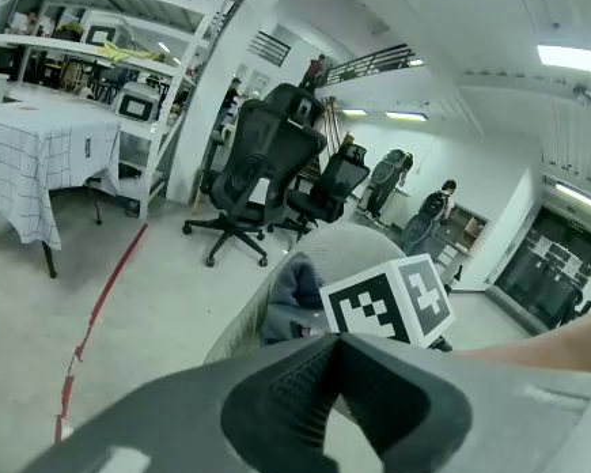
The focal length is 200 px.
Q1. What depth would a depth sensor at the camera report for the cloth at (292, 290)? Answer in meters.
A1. about 0.26 m

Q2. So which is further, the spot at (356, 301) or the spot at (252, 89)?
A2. the spot at (252, 89)

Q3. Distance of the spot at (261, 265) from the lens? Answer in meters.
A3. about 1.48 m

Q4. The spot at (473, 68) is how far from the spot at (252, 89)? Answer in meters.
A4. about 5.92 m

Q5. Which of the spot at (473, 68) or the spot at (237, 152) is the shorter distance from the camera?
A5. the spot at (237, 152)

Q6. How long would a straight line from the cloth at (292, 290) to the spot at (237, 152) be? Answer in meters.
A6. about 1.01 m

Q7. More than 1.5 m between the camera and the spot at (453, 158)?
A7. yes

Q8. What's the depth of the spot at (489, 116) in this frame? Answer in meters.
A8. about 1.92 m

